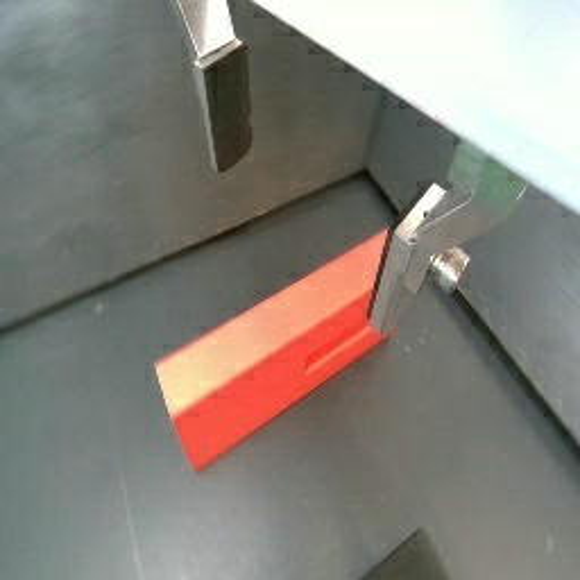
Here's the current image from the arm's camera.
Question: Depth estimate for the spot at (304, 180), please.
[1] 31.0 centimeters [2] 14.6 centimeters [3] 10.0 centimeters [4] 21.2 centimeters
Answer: 1

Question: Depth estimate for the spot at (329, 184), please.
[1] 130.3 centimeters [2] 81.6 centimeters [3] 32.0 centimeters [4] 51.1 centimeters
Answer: 3

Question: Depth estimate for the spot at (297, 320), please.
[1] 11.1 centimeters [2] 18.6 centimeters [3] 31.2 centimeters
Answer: 2

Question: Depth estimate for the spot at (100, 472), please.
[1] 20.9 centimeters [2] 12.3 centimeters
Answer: 1

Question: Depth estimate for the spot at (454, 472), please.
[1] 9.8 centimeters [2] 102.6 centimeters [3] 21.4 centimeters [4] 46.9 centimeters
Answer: 3

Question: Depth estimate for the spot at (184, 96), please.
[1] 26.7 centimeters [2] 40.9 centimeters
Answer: 1

